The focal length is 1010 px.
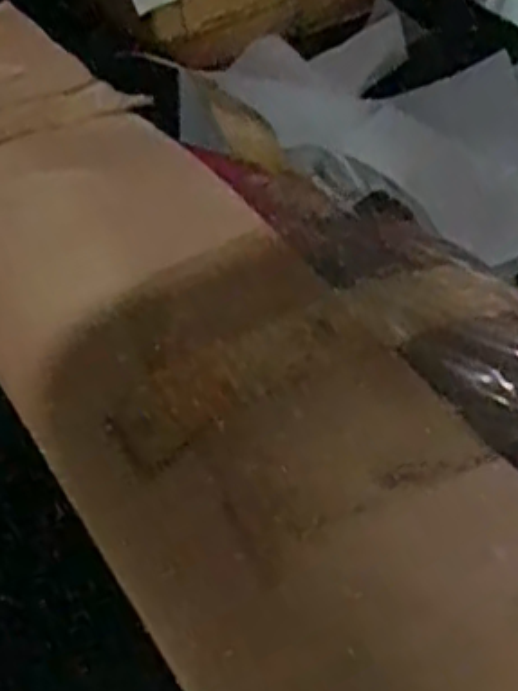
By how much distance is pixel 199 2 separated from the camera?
3.750 ft

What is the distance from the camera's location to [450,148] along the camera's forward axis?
2.783 feet

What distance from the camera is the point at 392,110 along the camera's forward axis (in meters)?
0.89

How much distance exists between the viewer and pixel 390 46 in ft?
3.38

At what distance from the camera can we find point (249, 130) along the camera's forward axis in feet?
0.59

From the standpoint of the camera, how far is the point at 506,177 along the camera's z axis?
2.664ft
